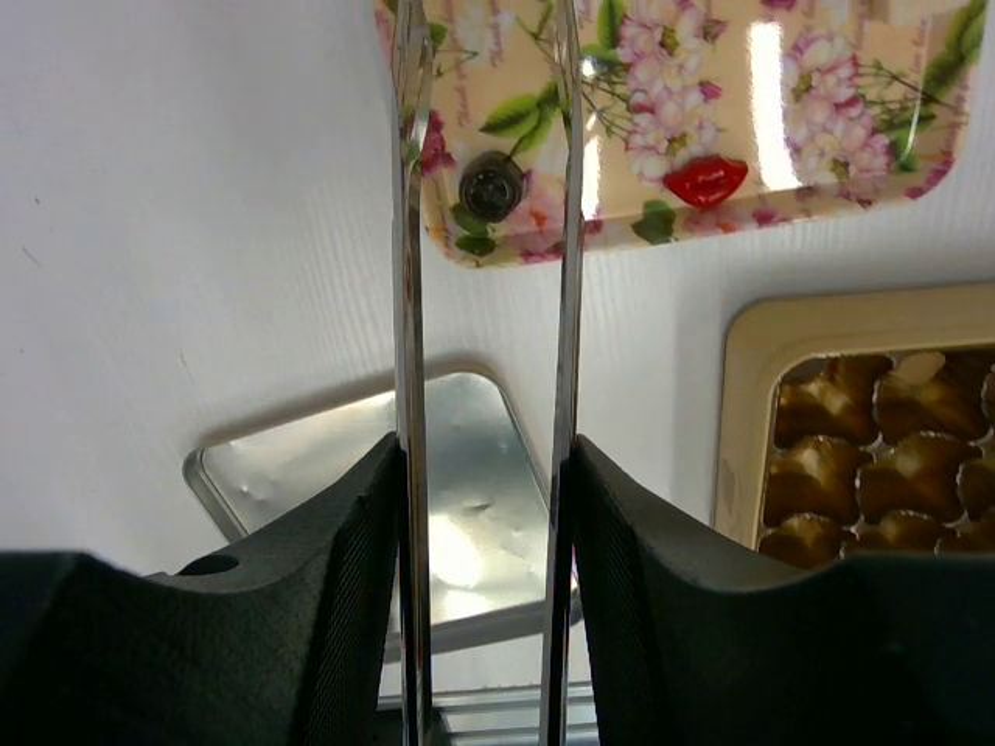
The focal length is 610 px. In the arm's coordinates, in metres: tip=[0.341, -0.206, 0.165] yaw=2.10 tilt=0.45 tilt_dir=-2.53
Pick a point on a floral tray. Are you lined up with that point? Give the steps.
Floral tray: at (841, 108)
Going straight down, the gripper lands at: (501, 285)
Error right in the image ≈ 0.134 m
Error up in the image ≈ 0.077 m
Image right, in the arm's axes = (cos(yaw), sin(yaw)) = (cos(2.10), sin(2.10)) = (-0.505, 0.863)
Image up, in the arm's axes = (-sin(yaw), cos(yaw)) = (-0.863, -0.505)
Move = error right × image right + error up × image up = 0.134 × (-0.505, 0.863) + 0.077 × (-0.863, -0.505) = (-0.134, 0.077) m
Goal = tip + move = (0.341, -0.206) + (-0.134, 0.077) = (0.207, -0.129) m
Distance to move = √((-0.134)² + 0.077²) = 0.155 m
Lined up (within 0.02 m)? 0.155 ≥ 0.02, so no
